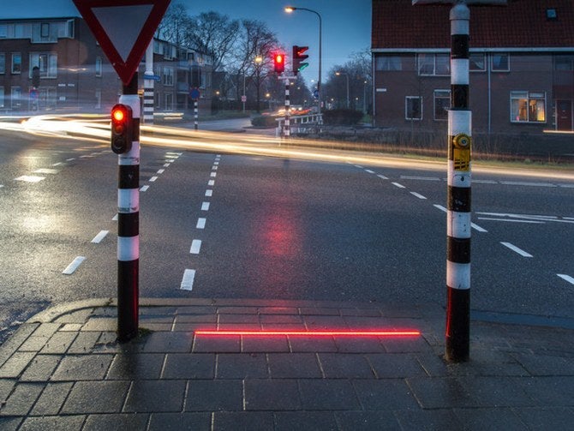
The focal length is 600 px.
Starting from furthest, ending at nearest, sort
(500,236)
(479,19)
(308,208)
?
(479,19) > (308,208) > (500,236)

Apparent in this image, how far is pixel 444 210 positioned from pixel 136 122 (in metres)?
7.87

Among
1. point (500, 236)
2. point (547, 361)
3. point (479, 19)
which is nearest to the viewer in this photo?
point (547, 361)

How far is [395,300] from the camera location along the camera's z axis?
5891 millimetres

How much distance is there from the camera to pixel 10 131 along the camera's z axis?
29.4 metres

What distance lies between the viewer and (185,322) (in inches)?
189

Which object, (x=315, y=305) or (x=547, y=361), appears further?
(x=315, y=305)

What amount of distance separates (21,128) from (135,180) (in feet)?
99.5

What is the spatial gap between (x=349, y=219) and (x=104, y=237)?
13.0 ft

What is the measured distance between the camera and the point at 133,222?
438 cm

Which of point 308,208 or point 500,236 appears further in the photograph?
point 308,208

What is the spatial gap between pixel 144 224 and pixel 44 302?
12.0 feet

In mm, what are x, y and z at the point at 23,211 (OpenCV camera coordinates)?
(-4334, -70, 9820)

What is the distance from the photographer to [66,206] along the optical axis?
10.3 meters

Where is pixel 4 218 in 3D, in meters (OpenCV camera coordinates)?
(-4.40, 0.04, 9.30)

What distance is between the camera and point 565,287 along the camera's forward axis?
6.48 meters

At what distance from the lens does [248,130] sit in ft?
149

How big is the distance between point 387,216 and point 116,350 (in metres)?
6.90

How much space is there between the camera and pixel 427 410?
343cm

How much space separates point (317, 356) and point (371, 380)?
19.7 inches

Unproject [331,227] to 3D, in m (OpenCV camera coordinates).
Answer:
(0.69, 0.19, 9.29)

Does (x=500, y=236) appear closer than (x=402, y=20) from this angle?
Yes

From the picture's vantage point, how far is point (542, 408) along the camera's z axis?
11.4 ft
